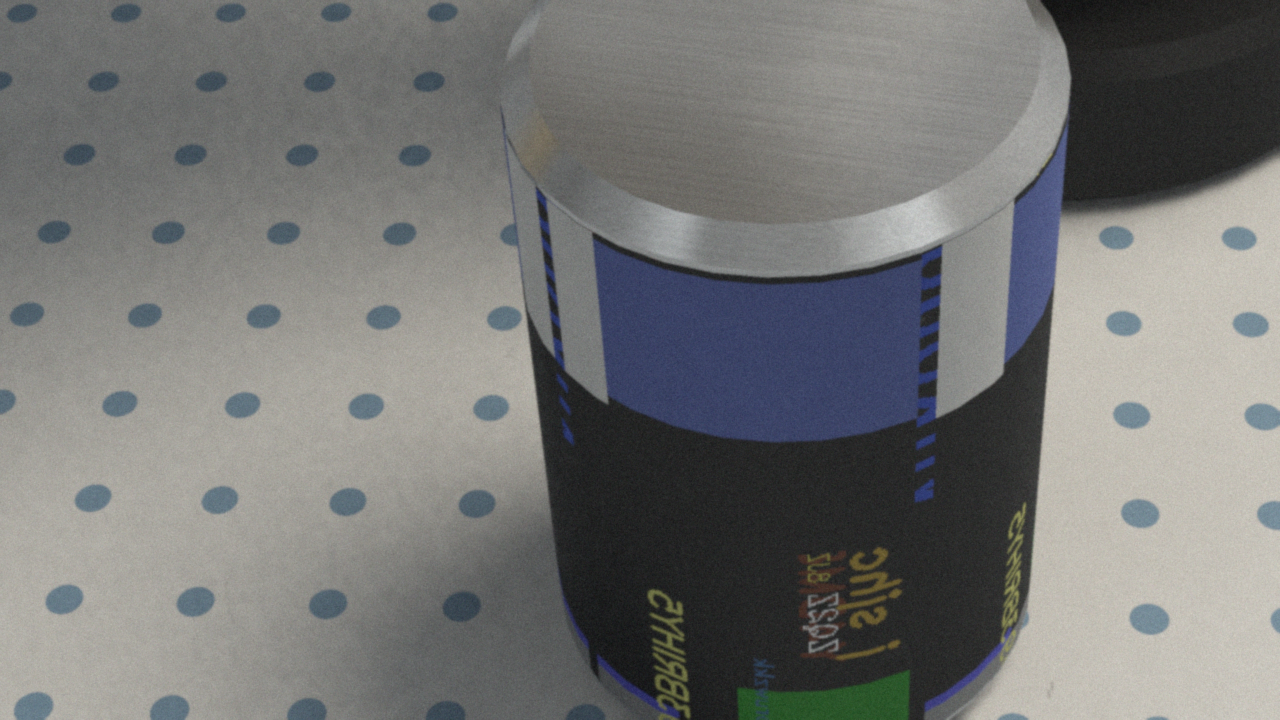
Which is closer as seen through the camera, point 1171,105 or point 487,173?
point 1171,105

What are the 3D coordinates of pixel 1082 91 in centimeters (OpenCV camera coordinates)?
(7.7, -4.7, 44.8)

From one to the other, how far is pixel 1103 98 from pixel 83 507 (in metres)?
0.188

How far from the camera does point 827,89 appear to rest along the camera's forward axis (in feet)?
1.074

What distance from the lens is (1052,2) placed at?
1.496ft

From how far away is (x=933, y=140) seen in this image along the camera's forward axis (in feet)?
1.048

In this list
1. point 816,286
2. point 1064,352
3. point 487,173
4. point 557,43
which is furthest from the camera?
point 487,173

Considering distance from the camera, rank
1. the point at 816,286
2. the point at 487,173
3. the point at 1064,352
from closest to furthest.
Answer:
the point at 816,286 < the point at 1064,352 < the point at 487,173

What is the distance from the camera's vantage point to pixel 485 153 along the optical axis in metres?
0.490

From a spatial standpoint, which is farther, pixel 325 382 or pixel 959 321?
pixel 325 382

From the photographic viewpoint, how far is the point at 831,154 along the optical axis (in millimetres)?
319

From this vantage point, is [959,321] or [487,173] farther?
[487,173]

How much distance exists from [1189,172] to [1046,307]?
128 mm

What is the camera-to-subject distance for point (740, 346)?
0.321 m

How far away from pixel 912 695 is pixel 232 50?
0.705 ft

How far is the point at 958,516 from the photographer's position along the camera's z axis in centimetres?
35.4

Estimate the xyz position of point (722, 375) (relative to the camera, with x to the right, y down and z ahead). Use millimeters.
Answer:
(10, 2, 325)

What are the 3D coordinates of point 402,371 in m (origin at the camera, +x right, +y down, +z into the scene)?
(-0.041, 0.002, 0.451)

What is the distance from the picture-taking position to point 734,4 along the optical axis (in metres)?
0.340

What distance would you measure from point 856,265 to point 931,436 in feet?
0.120

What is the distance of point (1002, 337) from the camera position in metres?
0.335

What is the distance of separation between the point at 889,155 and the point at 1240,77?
0.156 m
